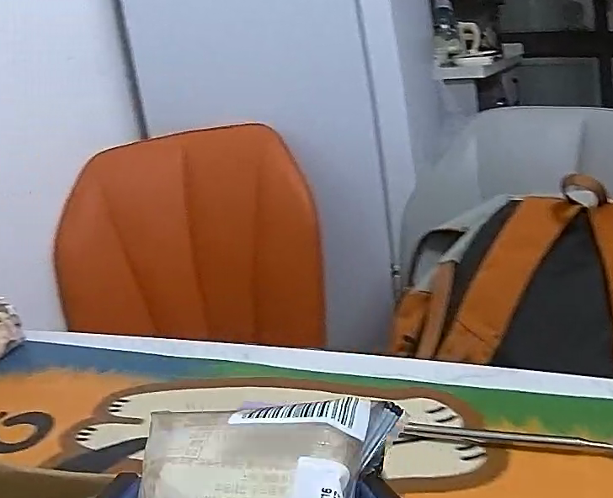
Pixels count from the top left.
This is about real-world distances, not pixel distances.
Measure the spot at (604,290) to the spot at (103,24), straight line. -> 1.035 m
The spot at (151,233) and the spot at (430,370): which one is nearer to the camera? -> the spot at (430,370)
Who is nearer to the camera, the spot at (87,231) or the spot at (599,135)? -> the spot at (599,135)
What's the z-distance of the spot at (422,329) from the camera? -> 0.775 m
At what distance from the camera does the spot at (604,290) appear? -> 0.664 m
